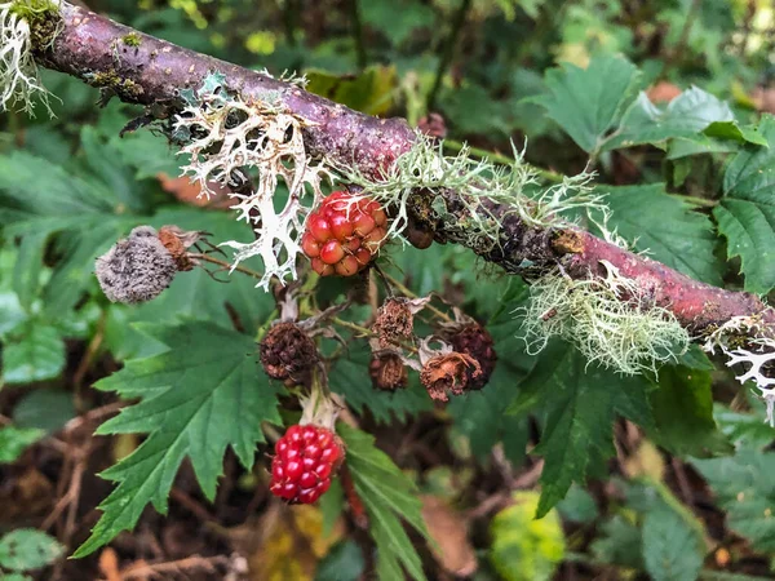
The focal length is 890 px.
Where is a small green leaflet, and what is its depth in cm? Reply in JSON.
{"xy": [182, 417], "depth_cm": 18.1}
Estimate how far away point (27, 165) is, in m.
0.248
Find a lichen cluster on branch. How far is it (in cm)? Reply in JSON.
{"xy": [247, 155], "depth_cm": 14.2}
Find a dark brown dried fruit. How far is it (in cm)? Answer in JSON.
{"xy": [475, 350], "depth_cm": 15.9}
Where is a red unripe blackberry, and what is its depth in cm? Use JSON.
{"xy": [344, 234], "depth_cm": 13.7}
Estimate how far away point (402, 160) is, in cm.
14.0
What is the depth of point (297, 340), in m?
0.159
